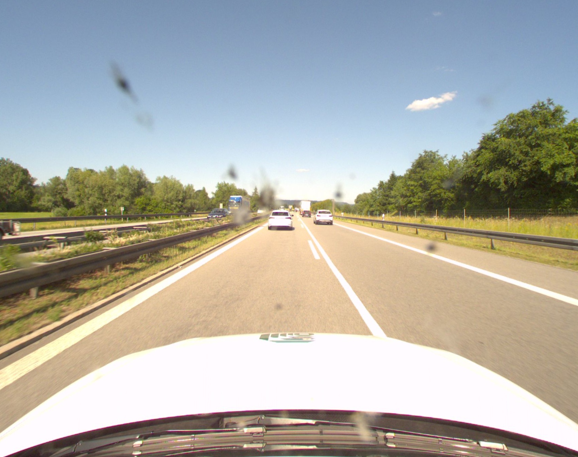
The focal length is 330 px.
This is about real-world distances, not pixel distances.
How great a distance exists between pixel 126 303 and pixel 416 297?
4.80 metres

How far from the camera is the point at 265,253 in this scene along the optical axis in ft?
37.9

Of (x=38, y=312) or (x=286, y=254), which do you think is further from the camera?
(x=286, y=254)

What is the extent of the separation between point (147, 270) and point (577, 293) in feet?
27.9

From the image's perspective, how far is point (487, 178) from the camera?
50889 mm

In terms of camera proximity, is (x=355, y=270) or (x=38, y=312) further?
(x=355, y=270)

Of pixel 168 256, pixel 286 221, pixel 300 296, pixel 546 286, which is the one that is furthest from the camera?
pixel 286 221

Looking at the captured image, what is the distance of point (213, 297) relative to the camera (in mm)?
5863

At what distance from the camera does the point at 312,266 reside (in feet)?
28.9

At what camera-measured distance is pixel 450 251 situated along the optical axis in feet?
40.6

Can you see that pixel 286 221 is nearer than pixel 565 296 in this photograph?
No

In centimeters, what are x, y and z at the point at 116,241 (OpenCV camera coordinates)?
(-446, 31, 853)

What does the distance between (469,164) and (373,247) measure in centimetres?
5319

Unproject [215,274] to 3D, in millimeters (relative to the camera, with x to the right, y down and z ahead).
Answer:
(-1740, 1052, 7871)

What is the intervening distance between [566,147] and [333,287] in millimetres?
45675

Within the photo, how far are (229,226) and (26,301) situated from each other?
1369 centimetres

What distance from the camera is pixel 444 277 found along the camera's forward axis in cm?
748

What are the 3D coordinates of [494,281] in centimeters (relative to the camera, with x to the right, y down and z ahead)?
(427, 107, 712)

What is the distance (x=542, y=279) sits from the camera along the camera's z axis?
291 inches

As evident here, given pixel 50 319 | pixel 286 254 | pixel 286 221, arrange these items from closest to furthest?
1. pixel 50 319
2. pixel 286 254
3. pixel 286 221

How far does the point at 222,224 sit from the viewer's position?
61.8 feet

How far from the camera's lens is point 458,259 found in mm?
10291

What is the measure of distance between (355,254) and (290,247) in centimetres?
293
